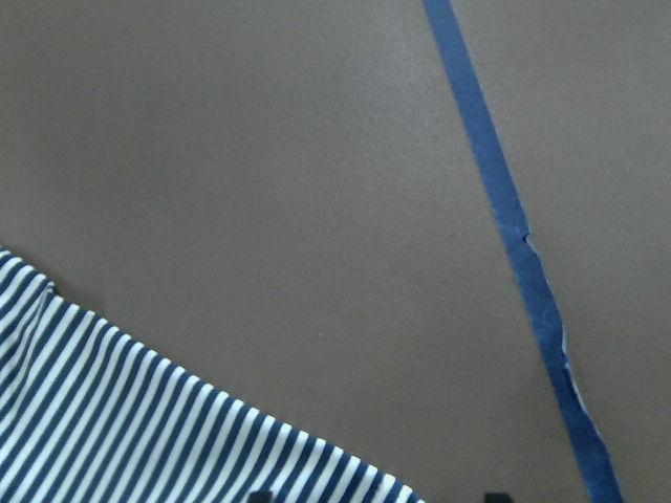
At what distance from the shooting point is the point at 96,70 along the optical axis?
0.685ft

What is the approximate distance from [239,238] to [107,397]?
75 millimetres

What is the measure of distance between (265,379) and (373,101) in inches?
4.43

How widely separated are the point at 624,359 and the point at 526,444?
42 mm

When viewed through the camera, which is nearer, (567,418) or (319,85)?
(567,418)

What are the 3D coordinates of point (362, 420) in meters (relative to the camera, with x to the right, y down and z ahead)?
(0.009, 0.058, 0.165)

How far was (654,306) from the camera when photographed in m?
0.16

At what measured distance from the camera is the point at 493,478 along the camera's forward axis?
6.15 inches

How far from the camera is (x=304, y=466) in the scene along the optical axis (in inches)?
6.40

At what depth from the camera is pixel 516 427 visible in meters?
0.16

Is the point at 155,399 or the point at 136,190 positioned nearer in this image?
the point at 155,399

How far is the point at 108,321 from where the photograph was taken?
186mm

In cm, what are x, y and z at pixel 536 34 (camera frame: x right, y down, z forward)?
(7.6, -8.2, 18.4)

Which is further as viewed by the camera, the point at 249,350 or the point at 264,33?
the point at 264,33

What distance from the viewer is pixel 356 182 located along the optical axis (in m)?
0.18

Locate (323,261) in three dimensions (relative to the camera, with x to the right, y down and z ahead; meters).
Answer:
(-0.005, 0.004, 0.178)

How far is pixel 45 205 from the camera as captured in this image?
0.20 m

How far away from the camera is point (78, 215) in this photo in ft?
0.65

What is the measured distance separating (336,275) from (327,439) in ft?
0.19

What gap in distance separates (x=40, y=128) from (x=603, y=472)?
0.820 feet

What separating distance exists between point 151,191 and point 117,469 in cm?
10.4
